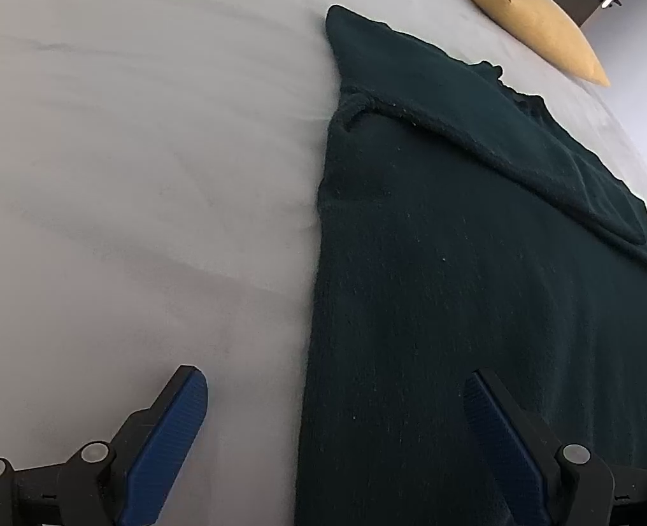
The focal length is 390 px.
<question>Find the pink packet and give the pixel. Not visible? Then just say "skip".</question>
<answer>skip</answer>
<question>Give the depth of the dark green knitted garment at (473, 302) relative to the camera. Not visible? Then just say "skip".</question>
<answer>About 188 mm.</answer>
<question>Where in the image do you see a pale bed sheet, and how far from the camera (in mm)? Not visible? Then just say "skip".</question>
<answer>(92, 143), 168 mm</answer>
<question>What's the depth to the yellow cushion? Not visible? Then just say "skip".</question>
<answer>About 701 mm.</answer>
<question>Please tell me the depth of pixel (530, 330) as seen from the camera.</question>
<answer>About 194 mm.</answer>
<question>Range to pixel (355, 56)?</question>
<answer>About 293 mm.</answer>
